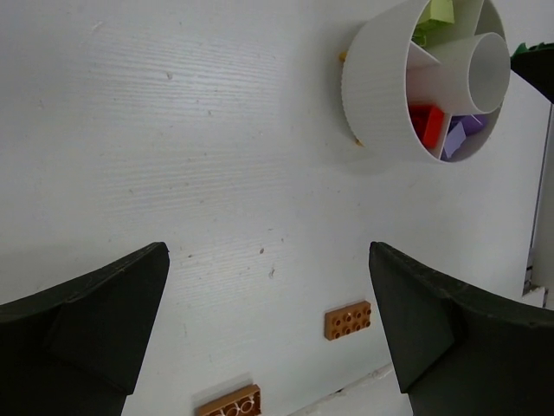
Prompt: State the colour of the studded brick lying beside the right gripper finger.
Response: The studded brick is orange-brown.

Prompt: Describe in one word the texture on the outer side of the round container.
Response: Ribbed

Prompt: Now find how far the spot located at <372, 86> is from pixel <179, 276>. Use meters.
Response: 0.231 m

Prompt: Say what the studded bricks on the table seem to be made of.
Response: They seem to be made of plastic.

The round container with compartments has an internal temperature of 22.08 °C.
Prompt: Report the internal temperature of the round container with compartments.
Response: 22.08 °C

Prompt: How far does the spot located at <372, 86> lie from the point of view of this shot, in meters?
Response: 0.284 m

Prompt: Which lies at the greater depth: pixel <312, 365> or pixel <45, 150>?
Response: pixel <312, 365>

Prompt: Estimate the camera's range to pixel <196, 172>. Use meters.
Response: 0.284 m

